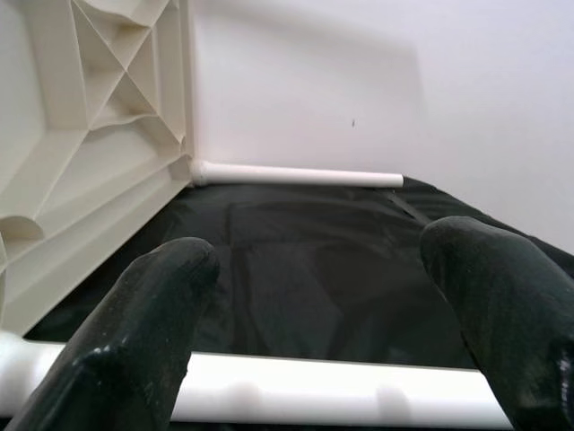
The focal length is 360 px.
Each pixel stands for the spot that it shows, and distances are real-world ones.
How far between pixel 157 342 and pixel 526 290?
0.065 m

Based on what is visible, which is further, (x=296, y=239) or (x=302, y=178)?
(x=302, y=178)

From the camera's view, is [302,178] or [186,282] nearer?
[186,282]

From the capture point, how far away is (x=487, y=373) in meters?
0.071

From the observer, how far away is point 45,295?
270 mm

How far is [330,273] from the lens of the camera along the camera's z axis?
0.307m

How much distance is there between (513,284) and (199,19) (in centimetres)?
62.3

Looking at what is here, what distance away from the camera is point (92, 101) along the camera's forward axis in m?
0.289

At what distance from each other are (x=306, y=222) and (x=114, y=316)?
1.218ft

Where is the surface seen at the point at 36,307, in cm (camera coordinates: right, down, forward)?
(-17.8, 7.0, 26.0)

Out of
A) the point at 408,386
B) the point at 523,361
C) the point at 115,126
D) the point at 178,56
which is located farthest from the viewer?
the point at 178,56

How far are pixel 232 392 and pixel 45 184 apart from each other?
0.193 metres

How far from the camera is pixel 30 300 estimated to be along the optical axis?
26.1 cm

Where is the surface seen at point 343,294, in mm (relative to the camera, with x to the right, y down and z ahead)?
(47, 63, 274)

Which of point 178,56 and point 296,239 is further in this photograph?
point 178,56

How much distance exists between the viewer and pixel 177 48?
57.1cm

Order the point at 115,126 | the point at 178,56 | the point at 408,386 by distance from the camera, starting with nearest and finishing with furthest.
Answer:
the point at 408,386
the point at 115,126
the point at 178,56

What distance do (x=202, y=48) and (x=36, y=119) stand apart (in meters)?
0.385

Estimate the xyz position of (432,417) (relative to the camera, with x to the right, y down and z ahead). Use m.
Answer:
(0.066, 0.090, 0.156)

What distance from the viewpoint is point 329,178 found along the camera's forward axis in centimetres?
60.0

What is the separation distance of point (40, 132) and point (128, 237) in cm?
15.1

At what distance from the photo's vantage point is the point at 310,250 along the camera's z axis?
0.354 metres

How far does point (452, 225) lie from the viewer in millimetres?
90
